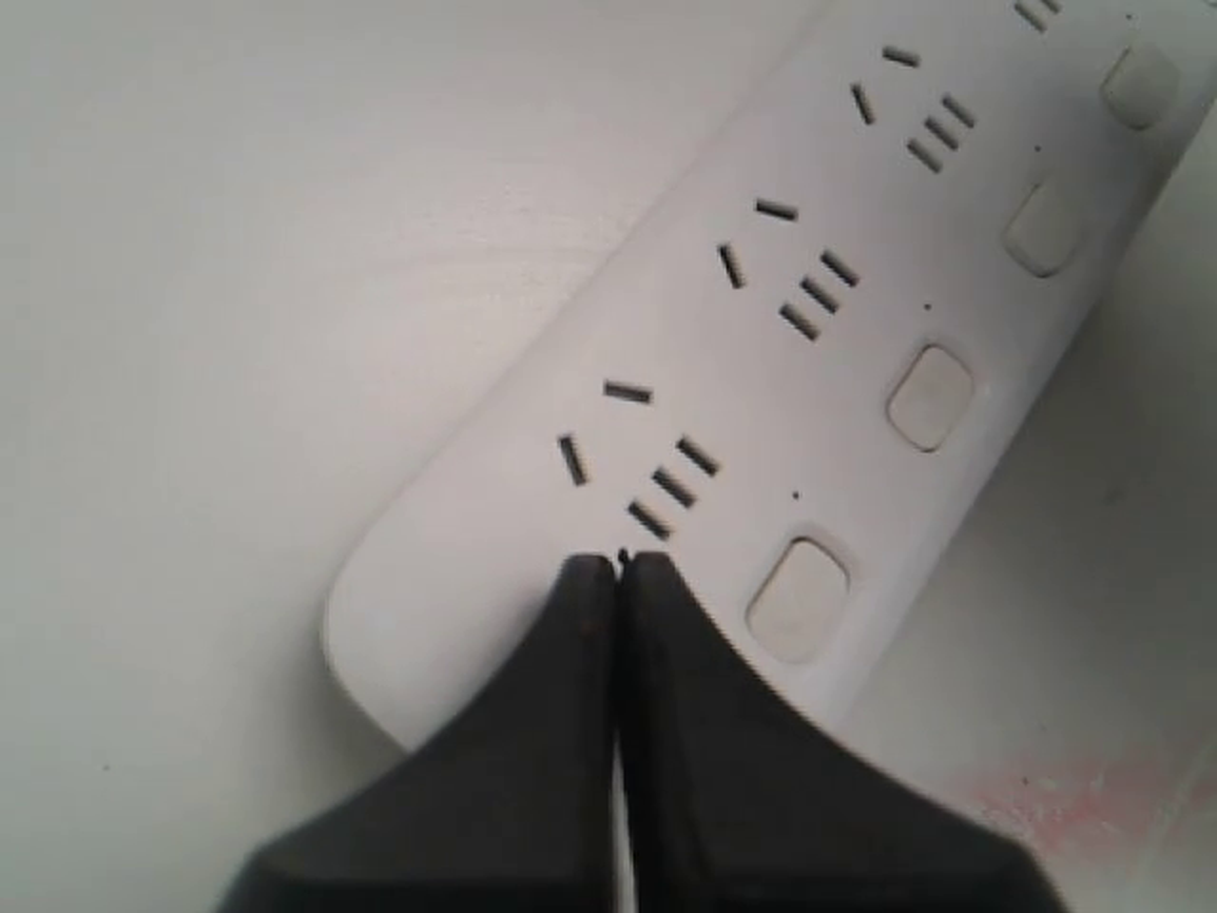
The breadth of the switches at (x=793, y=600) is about 1.2cm.
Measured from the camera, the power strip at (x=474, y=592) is 12.9cm away.
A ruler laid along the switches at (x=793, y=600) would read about 1.8cm.
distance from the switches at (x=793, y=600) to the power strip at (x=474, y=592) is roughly 4.9cm
